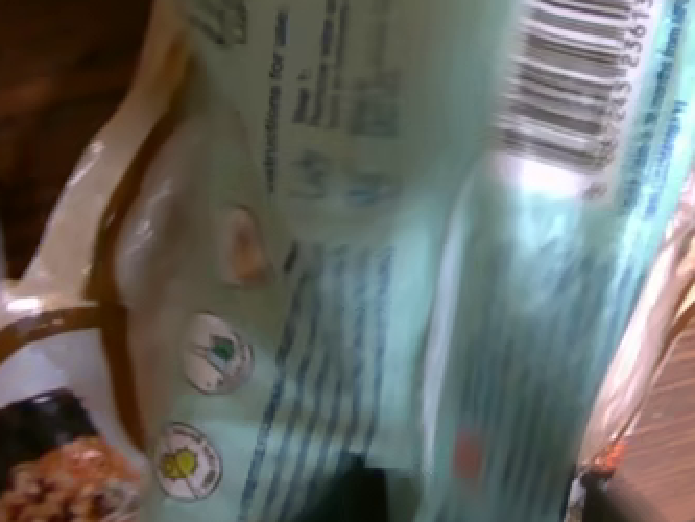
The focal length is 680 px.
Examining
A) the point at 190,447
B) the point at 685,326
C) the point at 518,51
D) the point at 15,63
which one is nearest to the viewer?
the point at 518,51

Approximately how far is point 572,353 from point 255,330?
0.149 ft

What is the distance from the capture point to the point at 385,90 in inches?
3.37

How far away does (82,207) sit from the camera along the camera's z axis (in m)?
0.131

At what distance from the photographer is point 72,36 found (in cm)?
12.8

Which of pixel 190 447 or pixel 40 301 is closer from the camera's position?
pixel 190 447

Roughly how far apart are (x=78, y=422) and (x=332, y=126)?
0.289 ft

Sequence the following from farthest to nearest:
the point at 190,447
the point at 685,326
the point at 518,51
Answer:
1. the point at 685,326
2. the point at 190,447
3. the point at 518,51

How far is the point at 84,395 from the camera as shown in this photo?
0.142 metres

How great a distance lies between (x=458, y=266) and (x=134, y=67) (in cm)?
7.6

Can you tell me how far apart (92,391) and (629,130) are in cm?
11.2

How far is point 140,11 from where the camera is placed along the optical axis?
0.126 metres

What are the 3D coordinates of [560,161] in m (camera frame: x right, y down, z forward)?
(0.026, -0.012, 0.081)

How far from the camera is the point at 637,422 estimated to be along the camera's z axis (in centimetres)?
17.8

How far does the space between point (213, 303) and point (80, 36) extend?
0.057 m

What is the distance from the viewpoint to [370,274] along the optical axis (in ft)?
0.299

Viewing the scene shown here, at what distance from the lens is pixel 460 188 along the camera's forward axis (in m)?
0.085

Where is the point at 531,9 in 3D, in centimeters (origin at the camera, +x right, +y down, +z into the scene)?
(2.2, -3.0, 7.8)

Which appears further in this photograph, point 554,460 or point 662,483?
point 662,483

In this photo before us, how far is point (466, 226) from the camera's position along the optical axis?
0.086 meters

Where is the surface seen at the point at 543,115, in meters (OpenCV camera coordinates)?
(0.024, -0.018, 0.080)

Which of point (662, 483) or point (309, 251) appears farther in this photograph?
point (662, 483)
